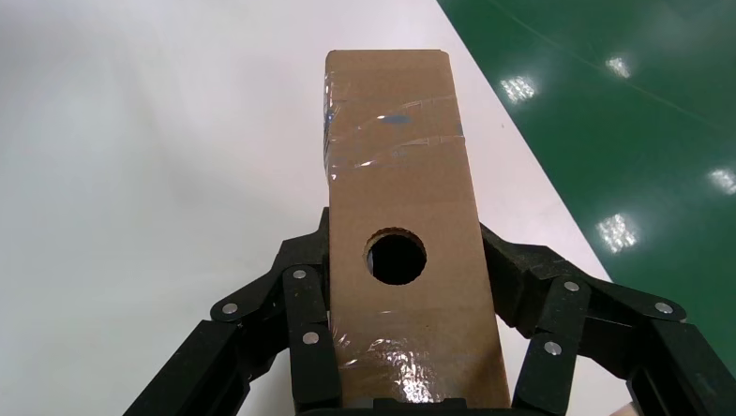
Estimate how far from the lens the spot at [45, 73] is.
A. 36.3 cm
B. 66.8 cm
A

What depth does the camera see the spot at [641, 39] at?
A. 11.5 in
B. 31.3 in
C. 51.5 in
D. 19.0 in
D

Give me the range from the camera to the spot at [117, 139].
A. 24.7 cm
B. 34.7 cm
B

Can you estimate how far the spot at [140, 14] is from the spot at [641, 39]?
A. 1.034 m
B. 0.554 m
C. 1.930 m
B

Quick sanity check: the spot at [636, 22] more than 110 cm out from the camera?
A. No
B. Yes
A

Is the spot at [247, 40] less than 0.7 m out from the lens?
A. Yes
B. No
A

